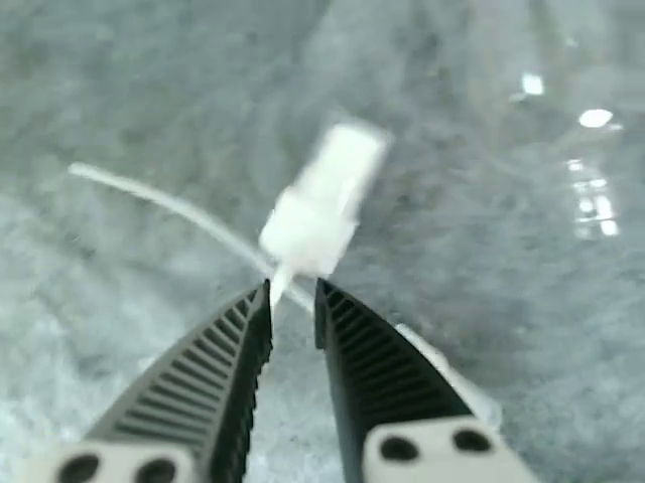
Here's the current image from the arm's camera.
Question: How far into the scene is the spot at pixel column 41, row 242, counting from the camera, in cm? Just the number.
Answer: 15.2

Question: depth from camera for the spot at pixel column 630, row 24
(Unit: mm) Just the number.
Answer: 117

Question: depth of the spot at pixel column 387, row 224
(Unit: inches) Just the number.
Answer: 5.5

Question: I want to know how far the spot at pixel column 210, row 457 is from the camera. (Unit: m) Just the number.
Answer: 0.076

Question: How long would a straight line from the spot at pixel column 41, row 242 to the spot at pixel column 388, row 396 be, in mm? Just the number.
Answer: 127

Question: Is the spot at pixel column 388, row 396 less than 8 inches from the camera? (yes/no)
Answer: Yes

